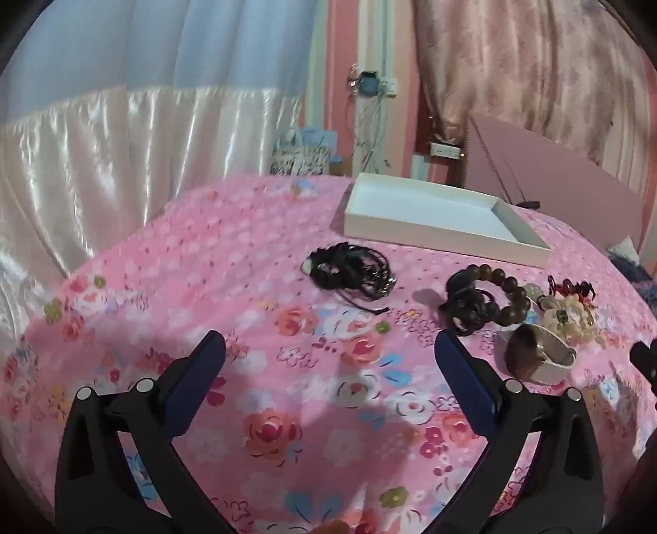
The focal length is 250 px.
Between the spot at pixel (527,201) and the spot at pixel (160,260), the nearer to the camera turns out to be the spot at pixel (160,260).
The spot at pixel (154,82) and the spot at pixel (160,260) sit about 33.0 cm from each other.
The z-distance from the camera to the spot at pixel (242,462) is 10.1 cm.
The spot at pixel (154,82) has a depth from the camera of 27.5 cm.
